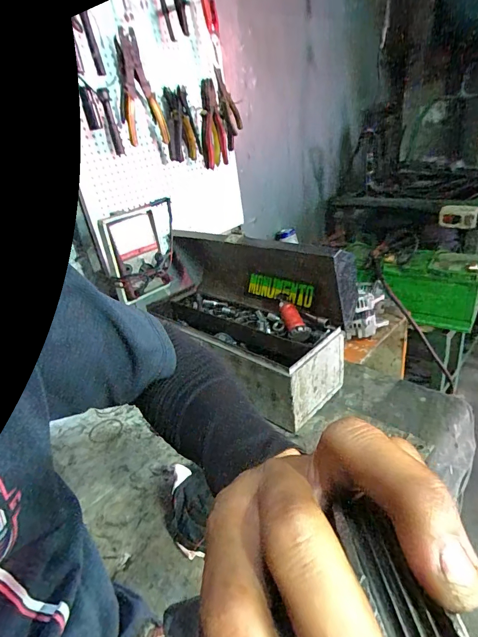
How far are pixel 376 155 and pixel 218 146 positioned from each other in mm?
736

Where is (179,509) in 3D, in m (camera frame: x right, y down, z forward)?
(-0.094, 0.305, 0.593)

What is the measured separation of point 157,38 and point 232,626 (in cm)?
106.4

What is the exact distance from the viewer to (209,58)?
0.947 m

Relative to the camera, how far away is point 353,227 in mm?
1559

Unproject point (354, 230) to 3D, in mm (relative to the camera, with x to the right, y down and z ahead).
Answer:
(481, -369, 1552)

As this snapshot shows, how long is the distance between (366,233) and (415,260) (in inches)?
12.77

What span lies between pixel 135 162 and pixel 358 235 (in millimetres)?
988

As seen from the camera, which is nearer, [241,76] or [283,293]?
[283,293]

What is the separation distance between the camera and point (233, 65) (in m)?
1.116

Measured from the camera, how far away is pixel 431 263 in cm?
117.3

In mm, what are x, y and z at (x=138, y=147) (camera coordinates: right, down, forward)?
(-240, -409, 888)

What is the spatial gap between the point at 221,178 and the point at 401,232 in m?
0.773

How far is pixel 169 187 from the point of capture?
0.962 meters

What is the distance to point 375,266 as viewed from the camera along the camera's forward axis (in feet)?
4.223

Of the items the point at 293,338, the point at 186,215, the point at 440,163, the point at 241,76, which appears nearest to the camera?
the point at 293,338

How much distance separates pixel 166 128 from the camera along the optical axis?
881mm

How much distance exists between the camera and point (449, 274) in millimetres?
1147

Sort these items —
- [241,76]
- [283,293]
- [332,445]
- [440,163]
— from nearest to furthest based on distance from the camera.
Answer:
[332,445] → [283,293] → [241,76] → [440,163]

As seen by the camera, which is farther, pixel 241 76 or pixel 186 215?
pixel 241 76

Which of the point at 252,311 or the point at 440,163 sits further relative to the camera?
the point at 440,163

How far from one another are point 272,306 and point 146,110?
21.20 inches

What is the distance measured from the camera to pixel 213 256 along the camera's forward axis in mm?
888
